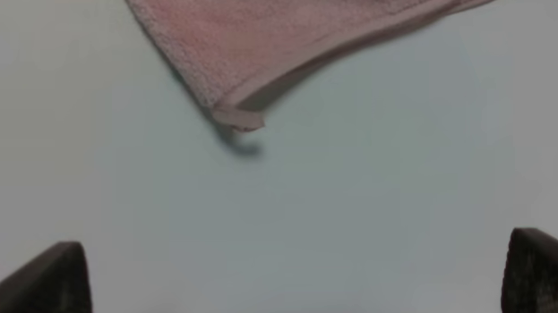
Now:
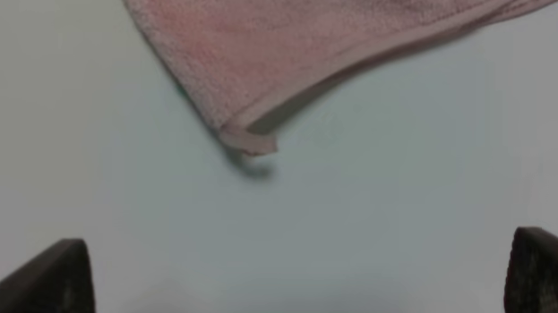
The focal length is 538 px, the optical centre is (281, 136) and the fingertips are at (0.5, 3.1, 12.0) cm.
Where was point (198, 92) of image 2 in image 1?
[192, 75]
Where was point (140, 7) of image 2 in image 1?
[139, 1]
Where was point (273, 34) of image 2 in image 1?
[258, 24]
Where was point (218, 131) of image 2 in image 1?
[211, 109]
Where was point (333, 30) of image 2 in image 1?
[311, 20]
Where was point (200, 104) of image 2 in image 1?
[194, 86]
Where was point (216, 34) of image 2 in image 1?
[207, 24]
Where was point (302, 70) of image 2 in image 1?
[285, 54]
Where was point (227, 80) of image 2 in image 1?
[217, 63]
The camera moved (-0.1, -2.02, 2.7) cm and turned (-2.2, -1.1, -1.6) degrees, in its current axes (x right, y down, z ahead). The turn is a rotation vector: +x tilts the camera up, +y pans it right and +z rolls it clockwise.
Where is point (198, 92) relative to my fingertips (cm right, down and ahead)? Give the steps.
Same point in image 1: (192, 75)
Lens distortion: small
Corrected for the turn = (192, 75) rotated by (2.2, 1.1, 1.6) degrees = (204, 52)
Shift in y = 52 - 92 = -40 px
Pixels from centre = 52 - 136 = -84 px
Depth = (focal length * move down - pixels from centre * move ahead) / shift = (538 * (-2.02) - (-84) * 2.7) / (-40) = (-1086.76 - (-226.8)) / (-40) = -859.96 / (-40) = 21.5 cm
Right of the camera = (x - centre x) * depth / focal length = (198 - 281) * 21.5 / 538 = -3.3 cm
Down from the camera = (y - centre y) * depth / focal length = (92 - 136) * 21.5 / 538 = -1.8 cm
Offset = (right, down, depth) - fingertips = (-3.3, -1.8, 21.5) - (0.5, 3.1, 12.0) = (-3.8, -4.9, 9.5) cm
Between the fingers? no
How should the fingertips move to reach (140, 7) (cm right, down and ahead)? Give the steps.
Same point in image 1: (139, 1)
Lens distortion: small
Corrected for the turn = (139, 1) rotated by (2.2, 1.1, 1.6) degrees = (153, -24)
Shift in y = -24 - 7 = -31 px
Pixels from centre = -24 - 136 = -160 px
Depth = (focal length * move down - pixels from centre * move ahead) / shift = (538 * (-2.02) - (-160) * 2.7) / (-31) = (-1086.76 - (-432)) / (-31) = -654.76 / (-31) = 21.1 cm
Right of the camera = (x - centre x) * depth / focal length = (140 - 281) * 21.1 / 538 = -5.5 cm
Down from the camera = (y - centre y) * depth / focal length = (7 - 136) * 21.1 / 538 = -5.1 cm
Offset = (right, down, depth) - fingertips = (-5.5, -5.1, 21.1) - (0.5, 3.1, 12.0) = (-6.0, -8.2, 9.1) cm
Between the fingers? no
